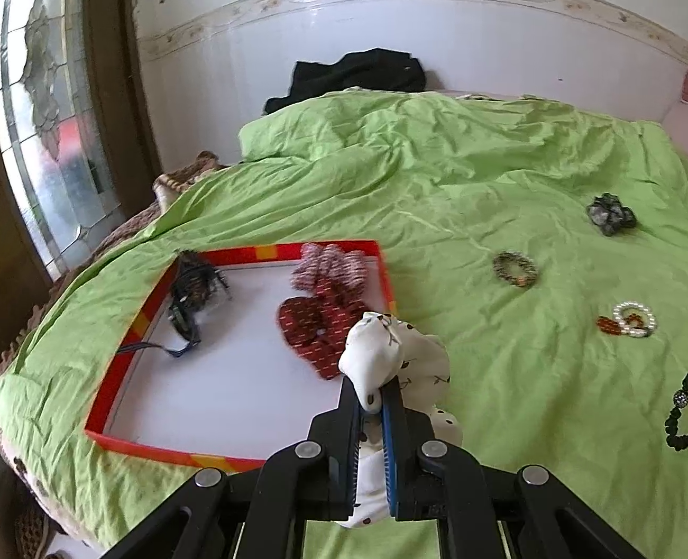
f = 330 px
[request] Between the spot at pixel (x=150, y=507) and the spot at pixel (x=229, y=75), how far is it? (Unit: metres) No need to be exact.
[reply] 1.13 m
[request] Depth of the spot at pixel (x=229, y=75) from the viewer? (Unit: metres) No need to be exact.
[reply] 0.88 m
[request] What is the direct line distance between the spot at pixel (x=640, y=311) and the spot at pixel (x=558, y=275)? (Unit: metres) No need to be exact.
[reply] 0.13 m
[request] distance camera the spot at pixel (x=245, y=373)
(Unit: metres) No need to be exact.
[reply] 0.26 m
